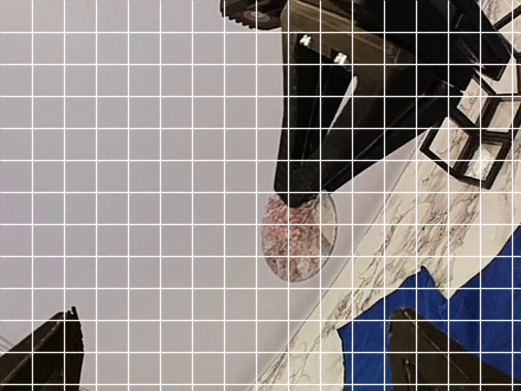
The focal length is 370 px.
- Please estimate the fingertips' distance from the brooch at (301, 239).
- Approx. 0.057 metres.
